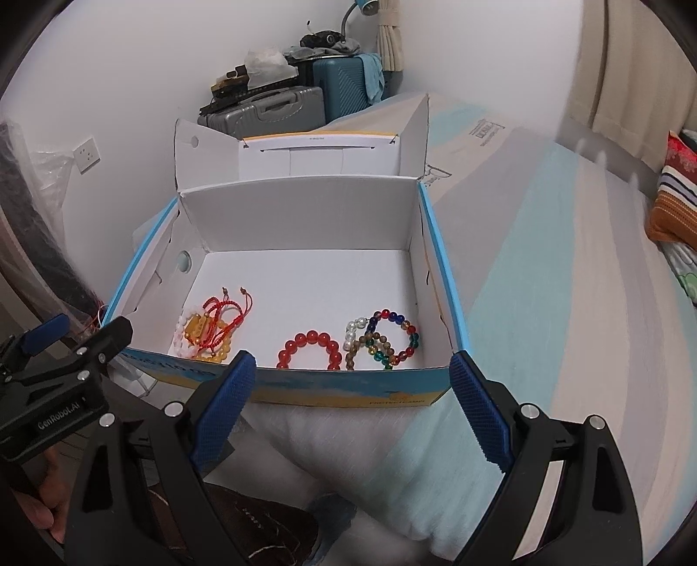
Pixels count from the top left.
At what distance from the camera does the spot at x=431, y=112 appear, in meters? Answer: About 0.901 m.
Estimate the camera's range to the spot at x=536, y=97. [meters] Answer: Roughly 0.756 m.
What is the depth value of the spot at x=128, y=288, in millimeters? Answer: 223 mm, roughly.
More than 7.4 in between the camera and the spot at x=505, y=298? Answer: yes
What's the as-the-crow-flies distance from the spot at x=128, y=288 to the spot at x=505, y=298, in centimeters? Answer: Roughly 48.1 cm.
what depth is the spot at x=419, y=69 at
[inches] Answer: That's 39.1 in.
